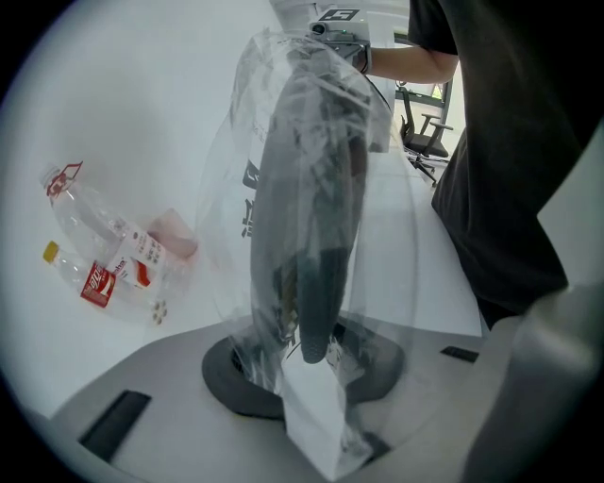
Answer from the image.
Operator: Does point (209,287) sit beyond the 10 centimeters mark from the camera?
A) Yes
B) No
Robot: A)
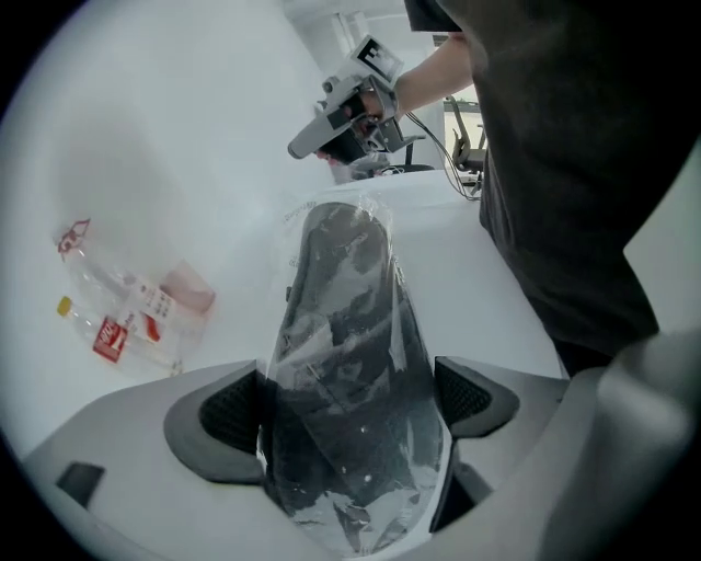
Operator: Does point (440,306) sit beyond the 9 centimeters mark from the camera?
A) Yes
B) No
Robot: A)
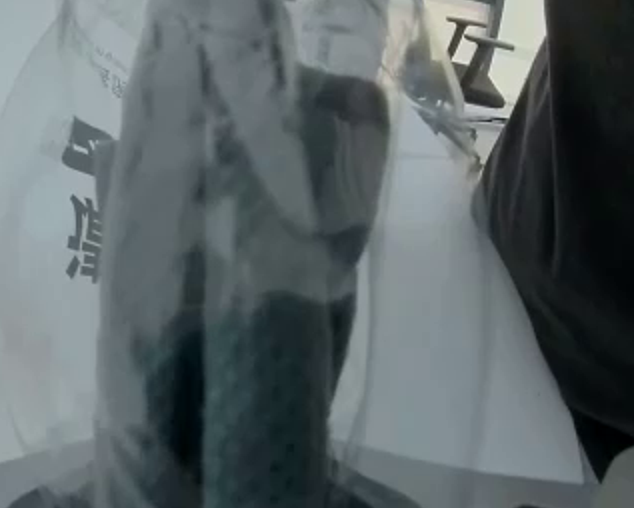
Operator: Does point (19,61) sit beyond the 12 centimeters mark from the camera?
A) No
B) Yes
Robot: B)
